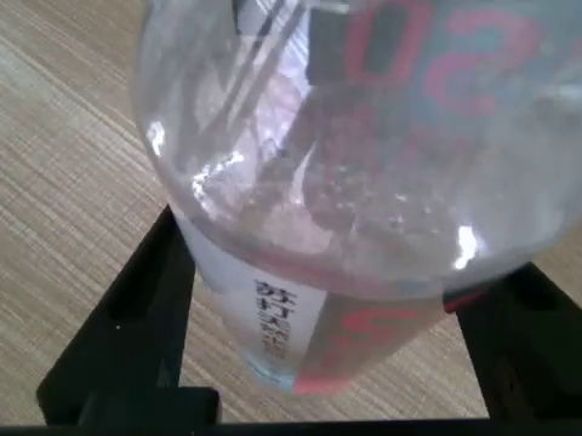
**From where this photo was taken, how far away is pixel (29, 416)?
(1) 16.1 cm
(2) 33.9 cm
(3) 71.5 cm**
1

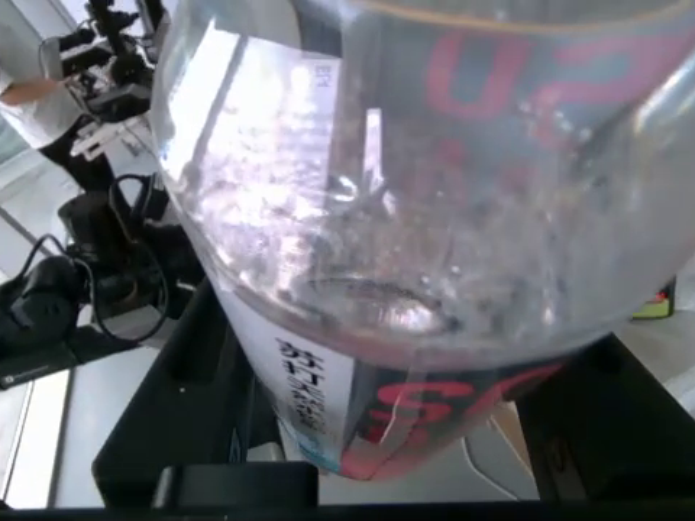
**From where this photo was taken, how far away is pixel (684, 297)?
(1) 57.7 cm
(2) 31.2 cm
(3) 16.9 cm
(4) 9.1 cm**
1

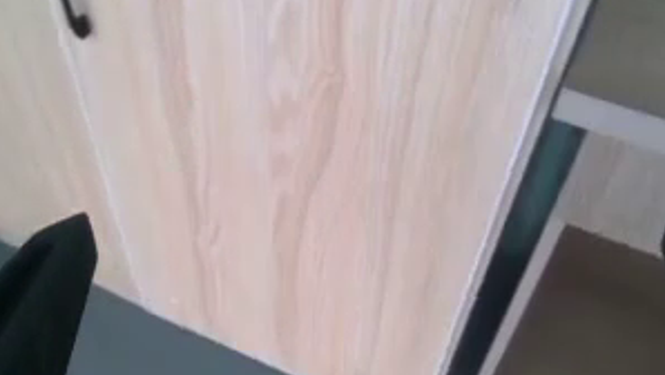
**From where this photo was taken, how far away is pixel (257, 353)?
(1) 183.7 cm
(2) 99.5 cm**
2

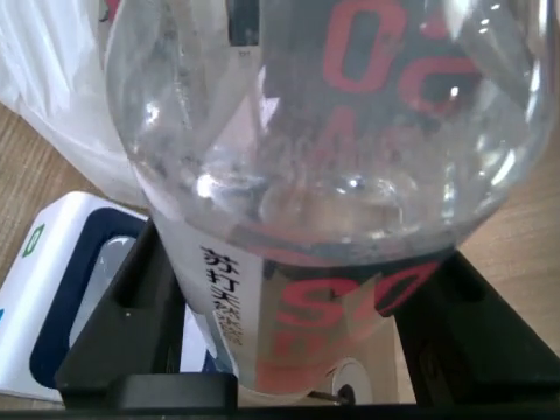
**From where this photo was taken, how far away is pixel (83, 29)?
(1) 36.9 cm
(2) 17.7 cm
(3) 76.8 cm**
2

